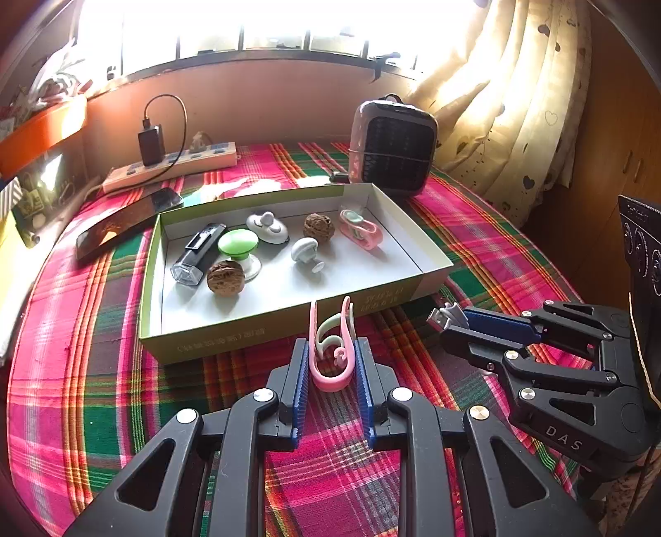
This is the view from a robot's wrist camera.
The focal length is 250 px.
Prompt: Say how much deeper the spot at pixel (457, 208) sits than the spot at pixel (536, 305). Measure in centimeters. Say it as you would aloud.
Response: thirteen centimetres

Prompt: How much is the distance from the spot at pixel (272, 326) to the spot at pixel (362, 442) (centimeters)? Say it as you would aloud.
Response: nine centimetres

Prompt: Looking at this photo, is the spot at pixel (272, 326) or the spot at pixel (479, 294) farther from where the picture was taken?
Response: the spot at pixel (479, 294)

